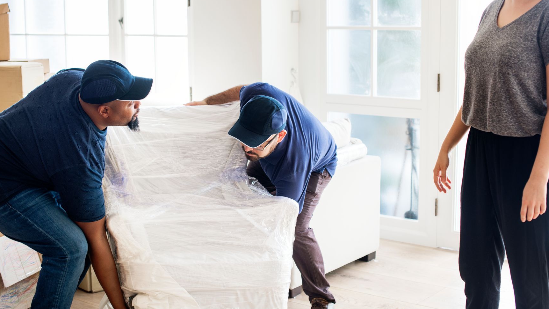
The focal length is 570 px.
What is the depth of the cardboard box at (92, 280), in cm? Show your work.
Endpoints: (90, 265), (102, 290)
Physical size ≈ 12.9 cm
Apparent size = sqrt((102 - 90)^2 + (290 - 265)^2) = 28 px
Depth = focal length * physical size / apparent size = 570 * 12.9 / 28 = 262.6 cm
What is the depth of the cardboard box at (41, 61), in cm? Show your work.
Endpoints: (8, 60), (49, 60)
Physical size ≈ 21.4 cm
Apparent size = 49 - 8 = 41 px
Depth = focal length * physical size / apparent size = 570 * 21.4 / 41 = 297.5 cm
